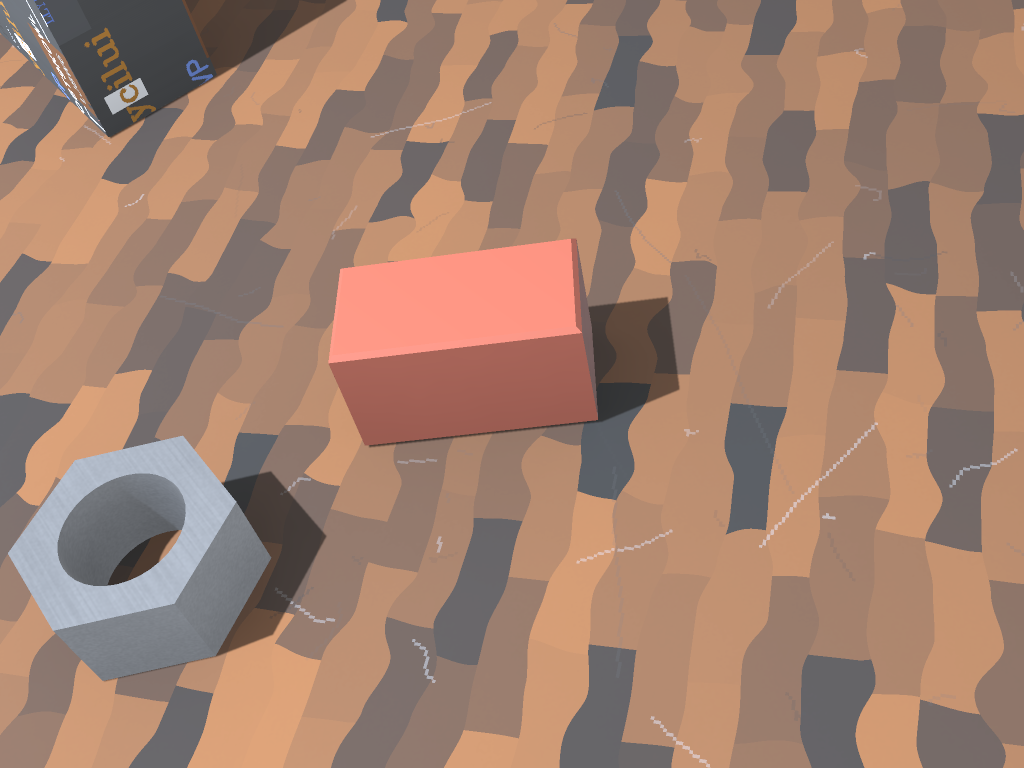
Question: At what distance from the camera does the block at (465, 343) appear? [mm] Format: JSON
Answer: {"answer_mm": 221}

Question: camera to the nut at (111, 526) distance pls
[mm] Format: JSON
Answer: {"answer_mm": 232}

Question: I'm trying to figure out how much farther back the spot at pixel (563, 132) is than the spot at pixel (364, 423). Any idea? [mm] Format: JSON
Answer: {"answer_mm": 63}

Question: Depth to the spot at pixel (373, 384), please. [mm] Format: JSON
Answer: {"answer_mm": 229}

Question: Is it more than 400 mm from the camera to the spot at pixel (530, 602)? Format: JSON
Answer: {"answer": false}

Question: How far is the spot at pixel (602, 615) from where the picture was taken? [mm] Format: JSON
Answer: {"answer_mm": 211}

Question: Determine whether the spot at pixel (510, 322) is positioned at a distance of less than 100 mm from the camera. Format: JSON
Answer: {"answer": false}

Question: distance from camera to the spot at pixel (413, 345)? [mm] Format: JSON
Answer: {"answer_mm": 222}

